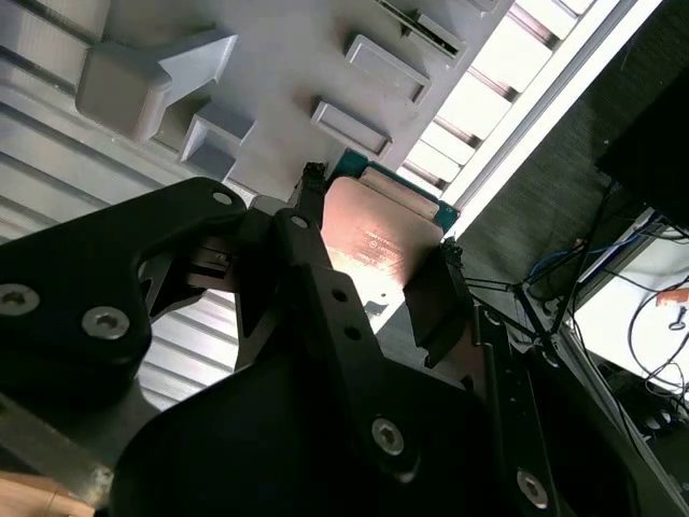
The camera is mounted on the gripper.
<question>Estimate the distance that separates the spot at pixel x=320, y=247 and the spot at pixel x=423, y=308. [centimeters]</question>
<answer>5.4 centimeters</answer>
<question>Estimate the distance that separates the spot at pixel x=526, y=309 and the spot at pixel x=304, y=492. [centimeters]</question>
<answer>126.3 centimeters</answer>
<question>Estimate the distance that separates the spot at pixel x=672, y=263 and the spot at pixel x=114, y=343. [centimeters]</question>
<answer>149.9 centimeters</answer>
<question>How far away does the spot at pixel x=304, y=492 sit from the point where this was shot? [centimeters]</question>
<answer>5.7 centimeters</answer>
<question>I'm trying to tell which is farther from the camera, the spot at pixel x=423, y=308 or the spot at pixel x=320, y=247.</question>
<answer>the spot at pixel x=423, y=308</answer>
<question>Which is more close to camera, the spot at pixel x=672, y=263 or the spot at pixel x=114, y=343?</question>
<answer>the spot at pixel x=114, y=343</answer>
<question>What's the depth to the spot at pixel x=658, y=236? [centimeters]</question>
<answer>114.1 centimeters</answer>
